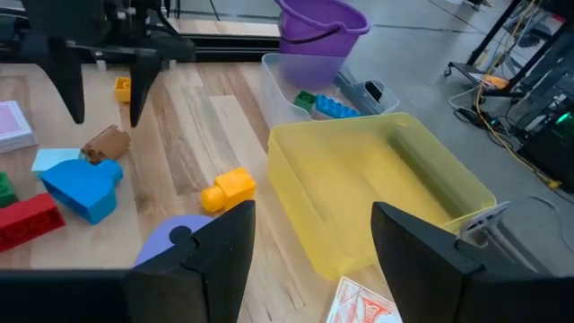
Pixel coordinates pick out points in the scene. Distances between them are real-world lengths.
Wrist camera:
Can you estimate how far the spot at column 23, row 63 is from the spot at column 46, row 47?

around 22.9 centimeters

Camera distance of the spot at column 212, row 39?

around 56.7 centimeters

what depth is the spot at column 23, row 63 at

around 42.0 centimeters

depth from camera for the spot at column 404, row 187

around 44.2 centimeters

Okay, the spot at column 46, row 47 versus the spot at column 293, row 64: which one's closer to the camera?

the spot at column 46, row 47

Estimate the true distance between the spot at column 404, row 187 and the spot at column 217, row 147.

around 28.2 centimeters

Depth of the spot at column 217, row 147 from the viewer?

around 40.4 centimeters

